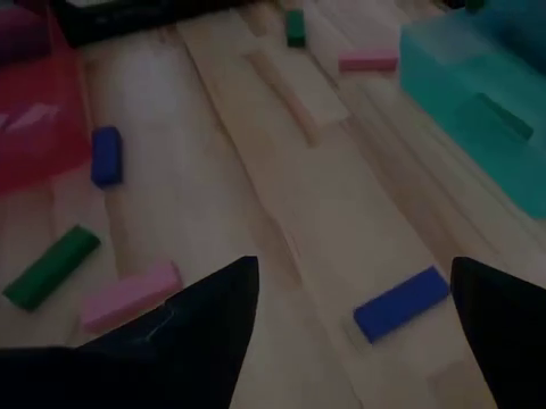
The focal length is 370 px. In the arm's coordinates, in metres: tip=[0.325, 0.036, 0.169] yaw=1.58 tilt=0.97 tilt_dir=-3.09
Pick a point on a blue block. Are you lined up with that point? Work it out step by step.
Blue block: at (403, 303)
Where the gripper would land, going straight down: (353, 381)
Gap right in the picture: about 0.039 m
Gap up in the picture: about 0.053 m
Picture right, in the arm's axes = (cos(yaw), sin(yaw)) = (cos(1.58), sin(1.58)) = (-0.009, 1.000)
Picture up, in the arm's axes = (-sin(yaw), cos(yaw)) = (-1.000, -0.009)
Move = gap right * picture right + gap up * picture up = 0.039 * (-0.009, 1.000) + 0.053 * (-1.000, -0.009) = (-0.053, 0.039) m
New position = tip + move = (0.325, 0.036) + (-0.053, 0.039) = (0.272, 0.075) m
Distance to move = sqrt((-0.053)^2 + 0.039^2) = 0.066 m
Lined up (within 0.02 m)? 0.066 >= 0.02, so no
